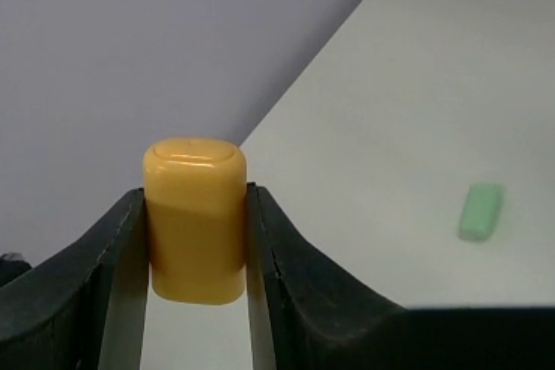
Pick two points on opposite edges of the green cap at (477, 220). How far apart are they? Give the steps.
Actual size ~ 4.7 cm
Edges: (472, 241), (488, 184)
Apparent size = sqrt((488 - 472)**2 + (241 - 184)**2) = 59 px
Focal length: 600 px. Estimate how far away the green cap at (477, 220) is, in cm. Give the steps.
Distance from the camera = focal length * actual size / apparent size = 600 * 4.7 / 59 = 47.8 cm
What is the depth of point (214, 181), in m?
0.13
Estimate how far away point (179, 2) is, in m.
0.63
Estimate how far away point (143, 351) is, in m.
0.61
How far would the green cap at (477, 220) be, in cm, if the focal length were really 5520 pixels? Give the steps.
Distance from the camera = focal length * actual size / apparent size = 5520 * 4.7 / 59 = 439.7 cm
